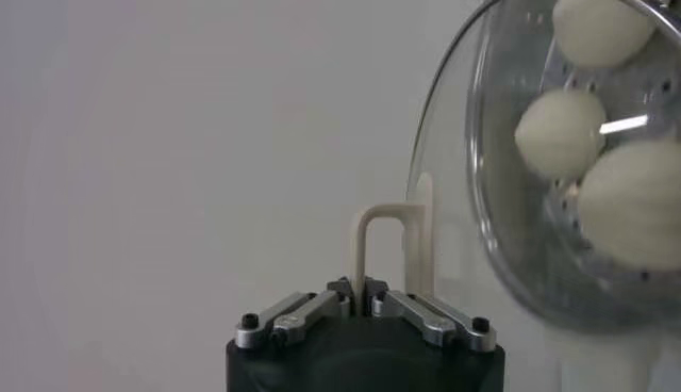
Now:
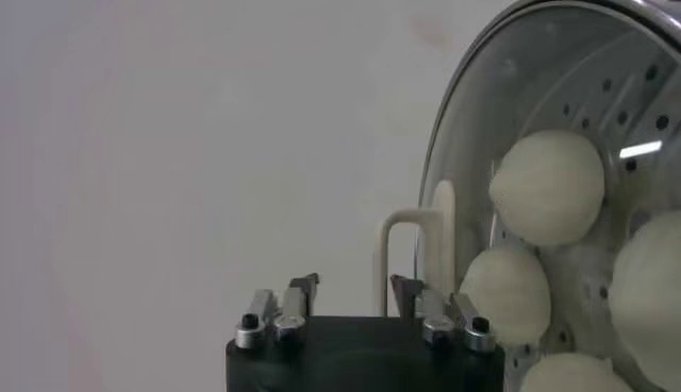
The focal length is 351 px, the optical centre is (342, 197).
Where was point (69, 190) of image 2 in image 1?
[119, 105]
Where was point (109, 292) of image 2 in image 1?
[162, 200]
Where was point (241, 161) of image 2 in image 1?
[280, 74]
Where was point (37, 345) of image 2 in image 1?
[102, 248]
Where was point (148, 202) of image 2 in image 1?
[193, 116]
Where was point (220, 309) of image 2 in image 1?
[267, 215]
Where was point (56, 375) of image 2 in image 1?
[121, 275]
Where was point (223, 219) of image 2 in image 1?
[266, 131]
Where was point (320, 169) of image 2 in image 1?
[358, 81]
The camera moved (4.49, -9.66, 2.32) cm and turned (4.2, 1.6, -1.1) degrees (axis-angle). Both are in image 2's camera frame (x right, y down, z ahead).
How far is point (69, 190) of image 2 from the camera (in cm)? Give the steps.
In image 1: (119, 105)
Lens distortion: small
Without the rotation = (119, 105) rotated by (-4.2, -1.6, 1.1) degrees = (111, 126)
Disparity in y = 126 - 190 = -64 px
Pixels from centre = 126 - 197 = -71 px
Depth = (focal length · move down - pixels from centre · move ahead) / disparity = (351 · (-9.66) - (-71) · 2.32) / (-64) = (-3390.66 - (-164.72)) / (-64) = -3225.94 / (-64) = 50.4 cm
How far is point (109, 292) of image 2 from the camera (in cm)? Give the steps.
In image 1: (162, 200)
Lens distortion: small
Without the rotation = (162, 200) rotated by (-4.2, -1.6, 1.1) degrees = (149, 222)
Disparity in y = 222 - 292 = -70 px
Pixels from centre = 222 - 197 = 25 px
Depth = (focal length · move down - pixels from centre · move ahead) / disparity = (351 · (-9.66) - 25 · 2.32) / (-70) = (-3390.66 - 58) / (-70) = -3448.66 / (-70) = 49.3 cm
